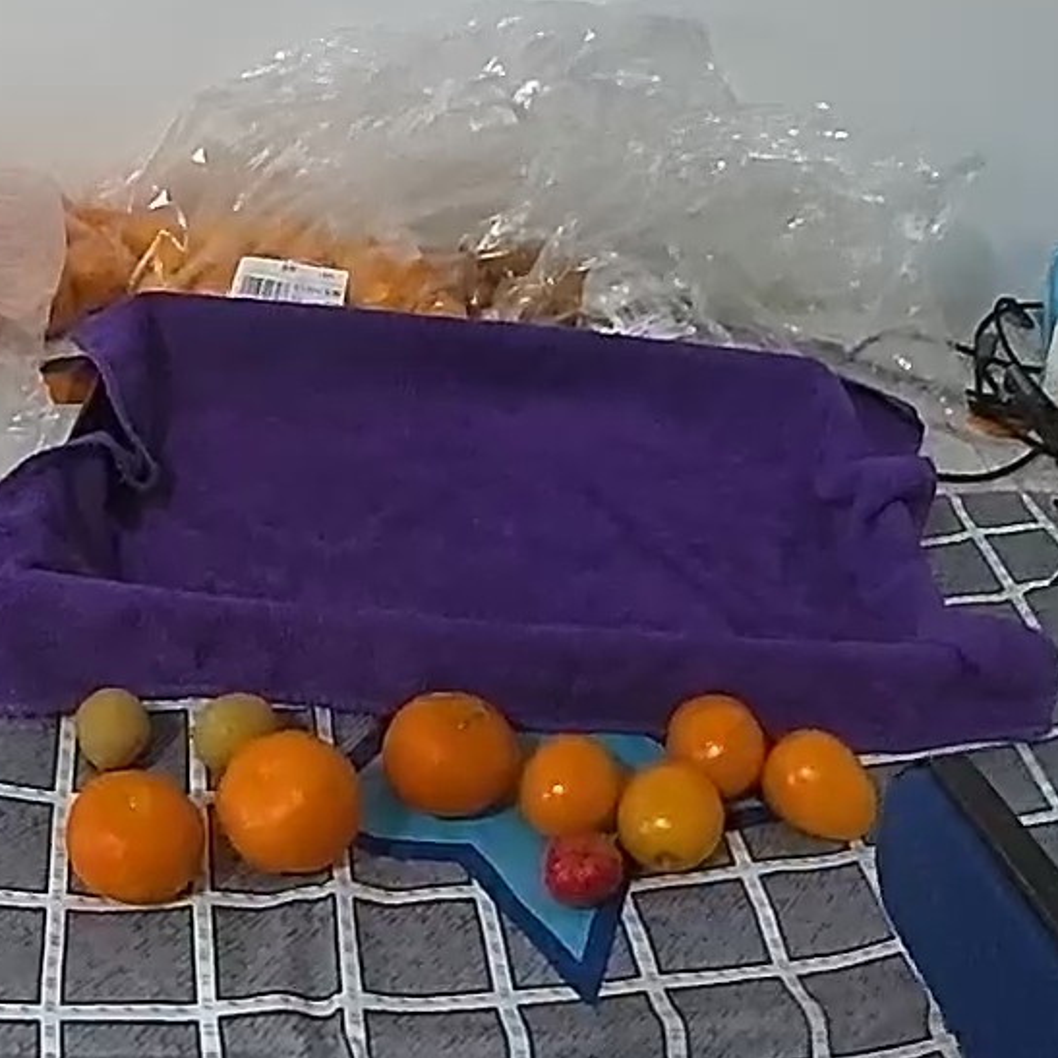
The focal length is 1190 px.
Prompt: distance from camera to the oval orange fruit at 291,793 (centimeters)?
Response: 32.3 cm

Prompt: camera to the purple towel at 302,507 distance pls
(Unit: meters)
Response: 0.473 m

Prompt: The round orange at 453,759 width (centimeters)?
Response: 4.2 cm

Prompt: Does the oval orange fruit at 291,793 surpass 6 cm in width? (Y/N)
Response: N

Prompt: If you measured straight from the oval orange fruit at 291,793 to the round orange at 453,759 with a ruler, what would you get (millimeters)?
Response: 53 mm

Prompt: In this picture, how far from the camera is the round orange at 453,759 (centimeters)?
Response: 34.8 cm

